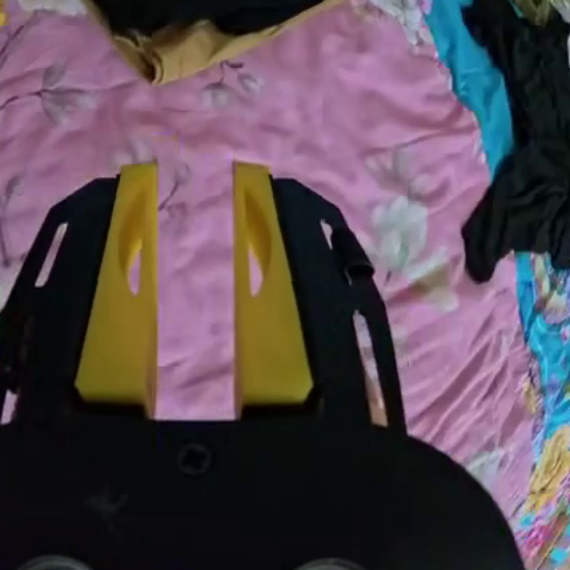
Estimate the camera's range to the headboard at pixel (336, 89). I can't spot any headboard.
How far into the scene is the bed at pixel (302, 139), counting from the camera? 16.3 inches
